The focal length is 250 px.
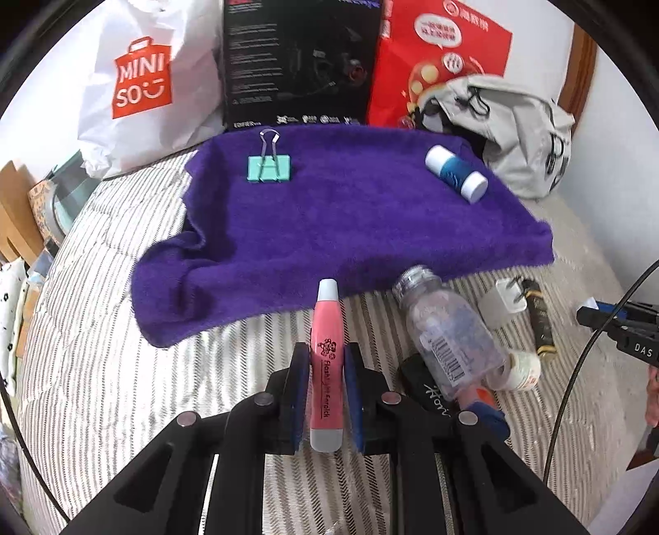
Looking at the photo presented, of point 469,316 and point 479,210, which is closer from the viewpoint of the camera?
point 469,316

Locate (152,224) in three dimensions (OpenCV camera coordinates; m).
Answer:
(-0.174, -0.062, 0.205)

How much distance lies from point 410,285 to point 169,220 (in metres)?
0.223

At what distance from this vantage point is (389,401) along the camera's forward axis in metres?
0.074

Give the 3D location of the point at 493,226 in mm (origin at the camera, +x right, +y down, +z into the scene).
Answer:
(183, -65, 227)

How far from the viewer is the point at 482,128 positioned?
0.239 m

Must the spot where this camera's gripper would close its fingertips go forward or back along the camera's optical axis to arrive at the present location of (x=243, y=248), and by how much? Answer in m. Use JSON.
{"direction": "forward", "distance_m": 0.054}

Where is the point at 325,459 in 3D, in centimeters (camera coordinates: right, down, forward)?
(0.0, 9.4, 11.3)

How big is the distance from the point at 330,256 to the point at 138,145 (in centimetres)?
31.7

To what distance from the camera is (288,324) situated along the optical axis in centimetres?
15.8

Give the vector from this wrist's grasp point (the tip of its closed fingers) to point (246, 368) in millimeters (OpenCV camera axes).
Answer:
(-47, 14, 9)

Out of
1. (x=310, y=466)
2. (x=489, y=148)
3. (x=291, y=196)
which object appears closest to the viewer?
(x=310, y=466)

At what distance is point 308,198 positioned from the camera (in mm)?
223

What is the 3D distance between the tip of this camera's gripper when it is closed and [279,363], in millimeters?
32

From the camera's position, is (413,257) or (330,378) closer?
(330,378)

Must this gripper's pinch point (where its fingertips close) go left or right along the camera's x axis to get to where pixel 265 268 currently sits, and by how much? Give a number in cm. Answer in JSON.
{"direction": "left", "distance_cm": 3.3}

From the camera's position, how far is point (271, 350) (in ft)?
0.483

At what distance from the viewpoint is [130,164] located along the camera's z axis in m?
0.250

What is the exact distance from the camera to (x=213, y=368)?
0.137m

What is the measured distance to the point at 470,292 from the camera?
0.182 metres

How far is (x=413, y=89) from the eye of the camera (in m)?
0.267

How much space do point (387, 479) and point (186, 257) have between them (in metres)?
0.173

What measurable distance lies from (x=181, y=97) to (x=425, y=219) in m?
0.322

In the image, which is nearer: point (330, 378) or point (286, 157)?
point (330, 378)

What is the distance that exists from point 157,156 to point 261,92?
172mm

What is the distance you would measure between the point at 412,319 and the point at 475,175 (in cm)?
19.9

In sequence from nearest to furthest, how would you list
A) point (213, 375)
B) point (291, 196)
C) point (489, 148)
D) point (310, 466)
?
point (310, 466) → point (213, 375) → point (291, 196) → point (489, 148)
